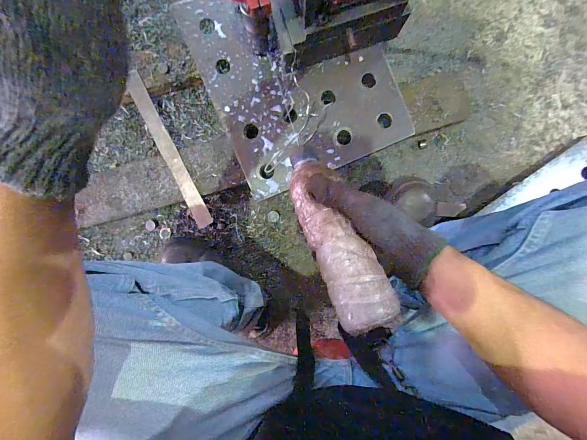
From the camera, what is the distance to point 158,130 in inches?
23.26

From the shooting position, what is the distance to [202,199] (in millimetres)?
610

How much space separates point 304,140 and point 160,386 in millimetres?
420

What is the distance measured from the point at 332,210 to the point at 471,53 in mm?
548

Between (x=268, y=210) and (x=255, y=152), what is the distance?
0.14 metres

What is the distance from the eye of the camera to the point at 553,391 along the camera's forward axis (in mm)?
248

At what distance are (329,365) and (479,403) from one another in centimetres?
16.4

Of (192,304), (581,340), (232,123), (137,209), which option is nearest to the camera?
(581,340)

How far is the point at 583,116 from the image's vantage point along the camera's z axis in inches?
25.56

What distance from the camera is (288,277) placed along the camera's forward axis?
2.154 ft

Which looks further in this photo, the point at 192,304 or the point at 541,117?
the point at 541,117

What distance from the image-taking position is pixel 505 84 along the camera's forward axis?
65.0 centimetres

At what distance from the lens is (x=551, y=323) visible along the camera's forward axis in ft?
0.86

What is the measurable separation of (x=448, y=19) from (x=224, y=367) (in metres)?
0.75

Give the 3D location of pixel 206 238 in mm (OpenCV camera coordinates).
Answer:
(-177, 38, 633)

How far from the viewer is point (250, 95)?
548mm

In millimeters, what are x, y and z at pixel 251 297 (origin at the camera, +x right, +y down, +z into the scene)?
(-67, 124, 498)

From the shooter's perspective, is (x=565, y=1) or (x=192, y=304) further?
(x=565, y=1)

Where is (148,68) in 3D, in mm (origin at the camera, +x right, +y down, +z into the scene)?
(-270, -281, 586)

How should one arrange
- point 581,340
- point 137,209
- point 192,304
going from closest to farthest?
point 581,340
point 192,304
point 137,209

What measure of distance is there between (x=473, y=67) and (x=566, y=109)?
0.695 ft

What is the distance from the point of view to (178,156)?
60.1cm

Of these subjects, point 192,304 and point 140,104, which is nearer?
point 192,304
